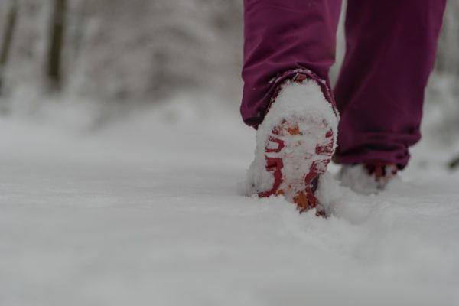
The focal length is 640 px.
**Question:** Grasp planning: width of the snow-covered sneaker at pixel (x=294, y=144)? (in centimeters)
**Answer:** Maybe 10.4 centimeters.

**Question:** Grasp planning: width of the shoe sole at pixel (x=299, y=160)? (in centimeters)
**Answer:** Maybe 8.5 centimeters.

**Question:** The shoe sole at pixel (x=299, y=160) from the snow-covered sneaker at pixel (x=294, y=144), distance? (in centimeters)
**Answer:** I get 2.3 centimeters.

